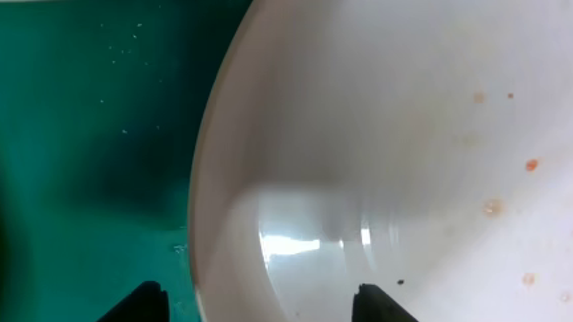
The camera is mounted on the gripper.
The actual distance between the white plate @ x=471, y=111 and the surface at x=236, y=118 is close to 0.055 m.
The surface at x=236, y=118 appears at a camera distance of 0.095 m.
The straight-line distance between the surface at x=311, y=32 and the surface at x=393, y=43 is 0.019 m.
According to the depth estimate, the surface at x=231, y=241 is 0.105 m from the camera.
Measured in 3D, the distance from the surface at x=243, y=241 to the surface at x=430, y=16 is 0.067 m.
